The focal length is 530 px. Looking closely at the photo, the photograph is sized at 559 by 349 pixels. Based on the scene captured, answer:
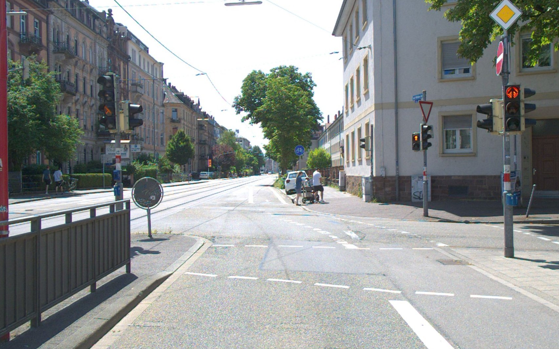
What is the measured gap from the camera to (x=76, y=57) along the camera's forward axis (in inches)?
2232

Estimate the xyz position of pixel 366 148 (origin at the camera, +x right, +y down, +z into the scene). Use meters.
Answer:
(3.82, -1.10, 23.35)

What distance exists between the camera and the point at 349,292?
6.96 m

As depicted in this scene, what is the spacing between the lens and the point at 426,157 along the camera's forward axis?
22.5 metres

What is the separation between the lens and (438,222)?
1642cm

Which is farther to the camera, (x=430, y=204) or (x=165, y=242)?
(x=430, y=204)

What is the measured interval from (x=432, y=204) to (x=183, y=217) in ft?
32.1

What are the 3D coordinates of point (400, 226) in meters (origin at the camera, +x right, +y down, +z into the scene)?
(3.41, 1.39, 14.89)

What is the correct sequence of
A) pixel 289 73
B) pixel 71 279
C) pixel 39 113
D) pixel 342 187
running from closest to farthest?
pixel 71 279 < pixel 342 187 < pixel 39 113 < pixel 289 73

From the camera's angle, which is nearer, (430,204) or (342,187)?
(430,204)

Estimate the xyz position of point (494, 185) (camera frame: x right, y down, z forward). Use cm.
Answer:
(872, 42, 2144)

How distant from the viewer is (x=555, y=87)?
802 inches

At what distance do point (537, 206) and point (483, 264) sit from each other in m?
11.1

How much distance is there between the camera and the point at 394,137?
75.5 feet

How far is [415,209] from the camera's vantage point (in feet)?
65.6

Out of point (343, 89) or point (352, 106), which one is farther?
point (343, 89)

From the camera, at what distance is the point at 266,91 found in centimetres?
6115

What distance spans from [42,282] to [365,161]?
22175mm

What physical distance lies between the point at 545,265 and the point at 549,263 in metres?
0.14

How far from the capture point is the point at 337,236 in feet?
42.2

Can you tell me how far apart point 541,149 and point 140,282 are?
62.8 ft

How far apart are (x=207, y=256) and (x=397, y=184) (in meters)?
14.6

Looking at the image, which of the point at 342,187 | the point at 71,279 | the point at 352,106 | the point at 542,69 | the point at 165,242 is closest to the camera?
the point at 71,279
